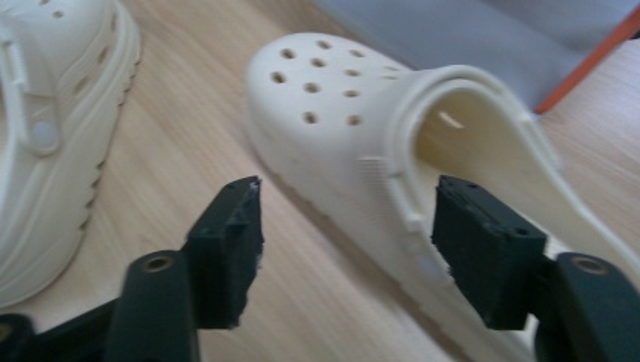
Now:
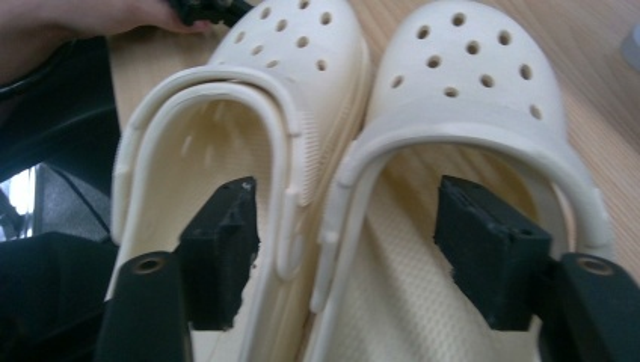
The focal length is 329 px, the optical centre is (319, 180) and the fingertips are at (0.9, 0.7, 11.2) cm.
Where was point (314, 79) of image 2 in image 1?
[49, 23]
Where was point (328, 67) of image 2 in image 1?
[66, 15]
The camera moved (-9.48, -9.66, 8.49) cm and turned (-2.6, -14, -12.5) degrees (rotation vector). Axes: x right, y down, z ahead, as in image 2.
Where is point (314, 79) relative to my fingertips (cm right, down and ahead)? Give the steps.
In image 1: (49, 23)
Lens distortion: small
Without the rotation = (49, 23) rotated by (2.6, 14, 12.5) degrees = (193, -14)
Parallax in x = 193 - 314 = -121 px
Pixels from centre = 193 - 319 = -126 px
Depth = (focal length · move right - pixels from centre · move ahead) / parallax = (329 · (-9.48) - (-126) · 8.49) / (-121) = (-3118.92 - (-1069.74)) / (-121) = -2049.18 / (-121) = 16.9 cm
Right of the camera = (x - centre x) · depth / focal length = (314 - 319) · 16.9 / 329 = -0.3 cm
Down from the camera = (y - centre y) · depth / focal length = (79 - 180) · 16.9 / 329 = -5.2 cm
Offset = (right, down, depth) - fingertips = (-0.3, -5.2, 16.9) - (0.9, 0.7, 11.2) = (-1.2, -5.9, 5.7) cm
Between the fingers? no
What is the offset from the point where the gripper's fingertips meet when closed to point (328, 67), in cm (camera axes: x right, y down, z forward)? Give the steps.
In image 1: (66, 15)
Lens distortion: small
Without the rotation = (66, 15) rotated by (2.6, 14, 12.5) degrees = (207, -20)
Parallax in x = 207 - 328 = -121 px
Pixels from centre = 207 - 319 = -112 px
Depth = (focal length · move right - pixels from centre · move ahead) / parallax = (329 · (-9.48) - (-112) · 8.49) / (-121) = (-3118.92 - (-950.88)) / (-121) = -2168.04 / (-121) = 17.9 cm
Right of the camera = (x - centre x) · depth / focal length = (328 - 319) · 17.9 / 329 = 0.5 cm
Down from the camera = (y - centre y) · depth / focal length = (67 - 180) · 17.9 / 329 = -6.1 cm
Offset = (right, down, depth) - fingertips = (0.5, -6.1, 17.9) - (0.9, 0.7, 11.2) = (-0.4, -6.8, 6.7) cm
Between the fingers? no
